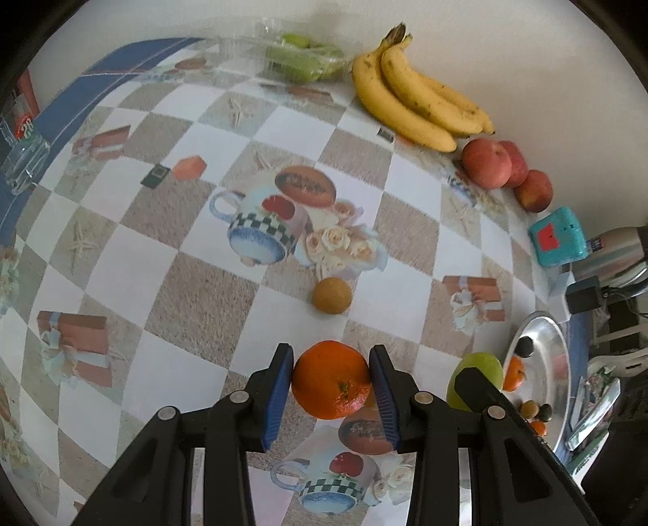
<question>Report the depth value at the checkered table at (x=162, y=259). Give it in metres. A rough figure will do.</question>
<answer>0.15 metres.</answer>
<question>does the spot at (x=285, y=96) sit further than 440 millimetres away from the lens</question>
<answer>No.</answer>
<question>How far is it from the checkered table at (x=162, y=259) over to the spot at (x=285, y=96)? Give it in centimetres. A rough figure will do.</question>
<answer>22 centimetres.</answer>
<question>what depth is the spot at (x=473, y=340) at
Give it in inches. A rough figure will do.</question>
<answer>8 inches.</answer>
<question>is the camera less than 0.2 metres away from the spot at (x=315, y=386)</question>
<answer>Yes.</answer>
